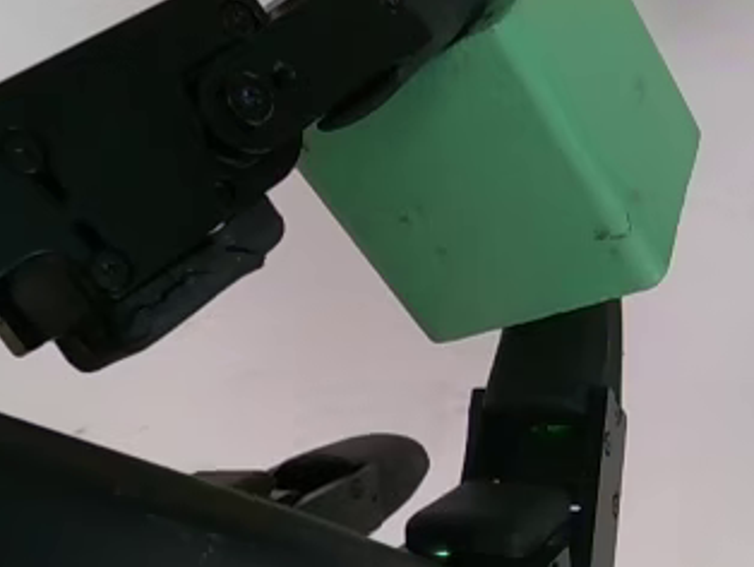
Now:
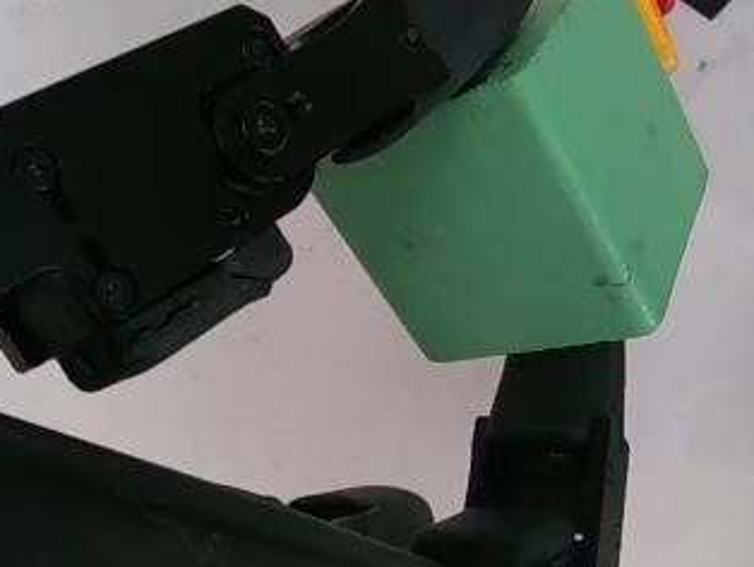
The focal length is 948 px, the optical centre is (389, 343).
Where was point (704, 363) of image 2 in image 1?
out of view
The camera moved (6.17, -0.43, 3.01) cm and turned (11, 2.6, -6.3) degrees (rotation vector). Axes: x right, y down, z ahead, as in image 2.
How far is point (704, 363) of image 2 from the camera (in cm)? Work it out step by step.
Same point in image 1: out of view, so can't triangulate
Depth ~ 36.2 cm
